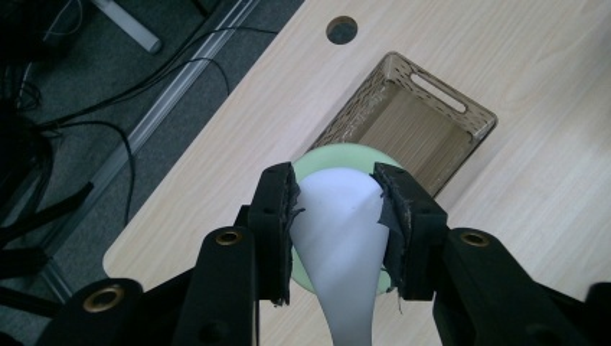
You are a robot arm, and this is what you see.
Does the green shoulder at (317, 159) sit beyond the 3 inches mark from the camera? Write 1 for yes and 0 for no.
1
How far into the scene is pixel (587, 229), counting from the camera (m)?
It's 0.382 metres away.
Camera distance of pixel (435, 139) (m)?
The camera is 0.434 metres from pixel (435, 139).
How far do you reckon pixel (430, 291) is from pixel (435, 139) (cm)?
I'd say 38.9 centimetres.
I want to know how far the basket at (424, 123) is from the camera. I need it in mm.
The basket at (424, 123) sits about 440 millimetres away.
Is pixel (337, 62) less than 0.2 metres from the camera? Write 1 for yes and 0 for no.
0
